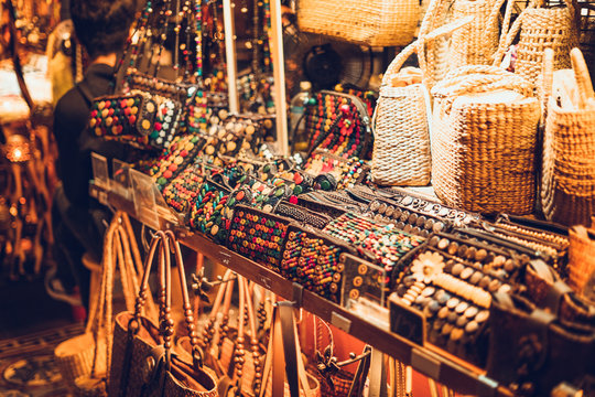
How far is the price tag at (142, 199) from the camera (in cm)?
236.5
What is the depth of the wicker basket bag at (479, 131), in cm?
165.6
